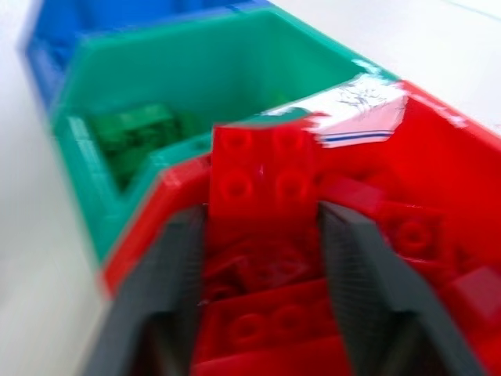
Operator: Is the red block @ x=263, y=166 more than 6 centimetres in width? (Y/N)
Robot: N.
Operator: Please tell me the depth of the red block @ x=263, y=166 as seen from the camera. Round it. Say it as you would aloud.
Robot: Nine centimetres.
